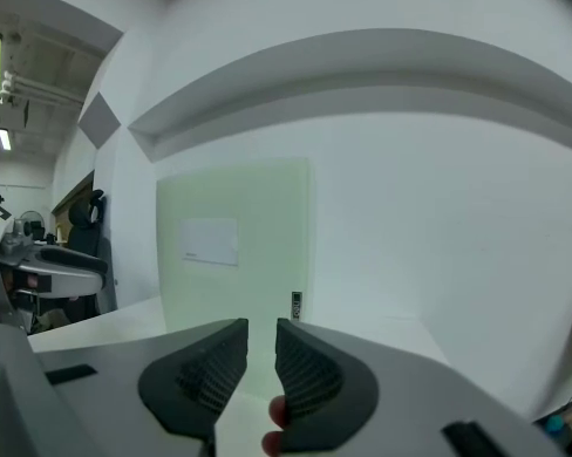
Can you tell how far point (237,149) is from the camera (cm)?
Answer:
56.5 centimeters
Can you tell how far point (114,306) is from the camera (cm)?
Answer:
55.7 centimeters
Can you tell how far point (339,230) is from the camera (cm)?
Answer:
46.9 centimeters
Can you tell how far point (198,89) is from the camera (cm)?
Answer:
47.5 centimeters
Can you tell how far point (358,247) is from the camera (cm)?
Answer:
45.4 centimeters
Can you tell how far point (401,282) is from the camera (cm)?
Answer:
41.8 centimeters
